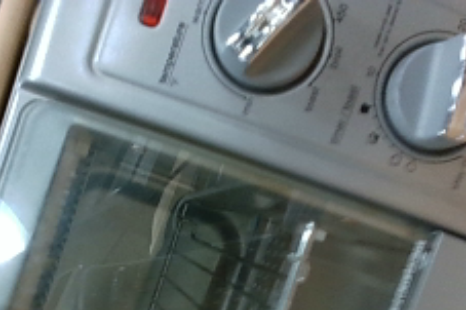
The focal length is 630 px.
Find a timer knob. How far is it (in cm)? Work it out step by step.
Location: (434, 97)
Edges: (433, 151), (437, 42)
Span in pixels = √((437 - 433)² + (151 - 42)²) = 109 px
Actual span ≈ 3.5 cm
Depth = focal length · actual span / span in pixels = 630 · 3.5 / 109 = 20.2 cm
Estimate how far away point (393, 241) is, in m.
0.223
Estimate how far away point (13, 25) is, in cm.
26.3
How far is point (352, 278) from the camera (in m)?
0.224
